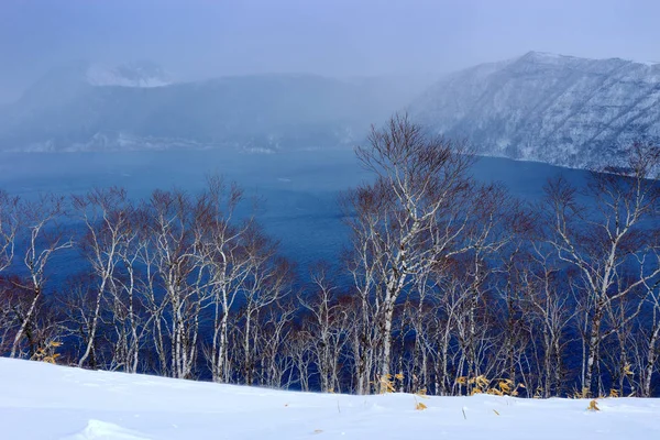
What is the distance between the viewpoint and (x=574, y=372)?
87.9 feet

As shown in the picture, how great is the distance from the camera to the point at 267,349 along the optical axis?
2577 cm

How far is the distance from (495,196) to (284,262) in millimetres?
14134

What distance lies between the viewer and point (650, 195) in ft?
49.4

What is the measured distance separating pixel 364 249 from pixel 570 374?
2023 cm

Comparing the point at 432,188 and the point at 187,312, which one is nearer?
the point at 432,188

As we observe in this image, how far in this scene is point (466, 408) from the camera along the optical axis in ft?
17.1

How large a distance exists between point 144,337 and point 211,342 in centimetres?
584

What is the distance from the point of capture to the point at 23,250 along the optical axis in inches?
1726

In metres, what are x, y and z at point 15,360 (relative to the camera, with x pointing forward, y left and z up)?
(6.86, 5.38, -2.40)

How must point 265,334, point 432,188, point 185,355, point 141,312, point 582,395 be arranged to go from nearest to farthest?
point 582,395
point 432,188
point 185,355
point 265,334
point 141,312

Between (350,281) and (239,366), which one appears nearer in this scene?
(239,366)

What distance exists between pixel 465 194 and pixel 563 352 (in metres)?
21.1

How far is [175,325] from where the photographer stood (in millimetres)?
17641

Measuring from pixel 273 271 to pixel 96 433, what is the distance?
64.7 feet

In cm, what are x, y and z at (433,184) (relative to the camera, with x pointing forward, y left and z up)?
(1296, -337, 116)

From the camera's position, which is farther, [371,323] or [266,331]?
[266,331]

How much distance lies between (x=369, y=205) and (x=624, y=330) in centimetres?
1918

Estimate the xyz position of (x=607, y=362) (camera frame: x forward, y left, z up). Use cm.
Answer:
(2741, -1902, -975)

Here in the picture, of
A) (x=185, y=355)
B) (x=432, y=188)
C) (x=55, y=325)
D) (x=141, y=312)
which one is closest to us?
(x=432, y=188)

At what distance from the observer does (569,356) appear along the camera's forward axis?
94.3ft

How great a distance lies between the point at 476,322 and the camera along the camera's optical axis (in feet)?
84.5

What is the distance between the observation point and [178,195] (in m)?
19.7
